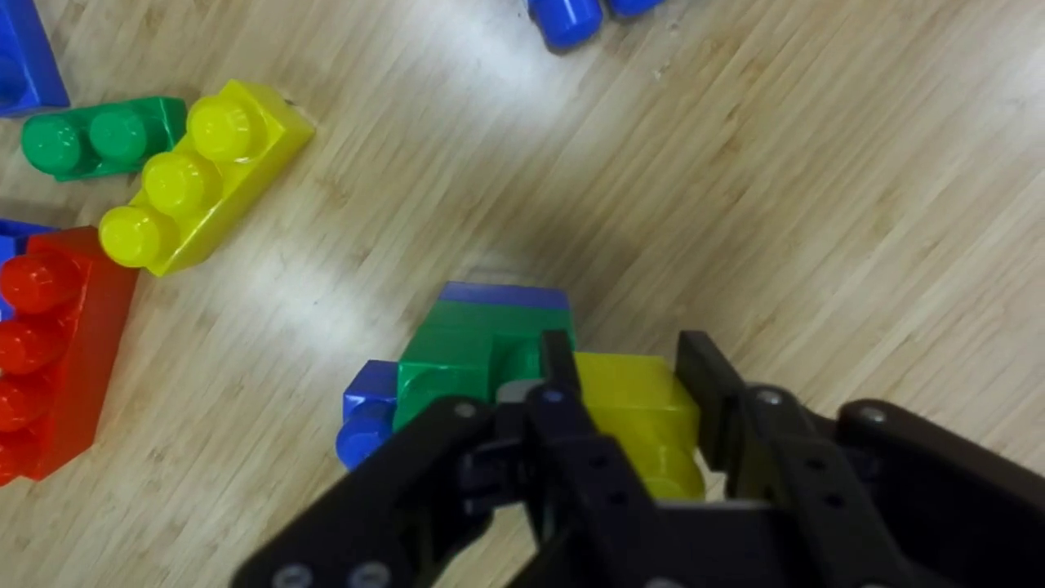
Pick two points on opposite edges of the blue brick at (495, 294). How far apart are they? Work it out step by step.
Real size ≈ 6.0 cm
Edges: (442, 290), (567, 300)
Size in the image = √((567 - 442)² + (300 - 290)²) = 125 px
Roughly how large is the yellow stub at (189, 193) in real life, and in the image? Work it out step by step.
Real size ≈ 10.0 cm
Edges: (129, 265), (276, 92)
Size in the image = √((276 - 129)² + (265 - 92)²) = 227 px
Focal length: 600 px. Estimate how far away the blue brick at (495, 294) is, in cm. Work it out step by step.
Depth = focal length · real size / size in the image = 600 · 6.0 / 125 = 28.8 cm
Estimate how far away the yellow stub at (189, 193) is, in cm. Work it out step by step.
Depth = focal length · real size / size in the image = 600 · 10.0 / 227 = 26.4 cm
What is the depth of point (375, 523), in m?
0.088
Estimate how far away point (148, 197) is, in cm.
25.0
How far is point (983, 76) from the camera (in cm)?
28.1
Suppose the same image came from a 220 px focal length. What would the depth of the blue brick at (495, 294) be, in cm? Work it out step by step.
Depth = focal length · real size / size in the image = 220 · 6.0 / 125 = 10.6 cm
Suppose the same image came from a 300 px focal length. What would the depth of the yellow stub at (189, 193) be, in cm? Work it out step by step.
Depth = focal length · real size / size in the image = 300 · 10.0 / 227 = 13.2 cm
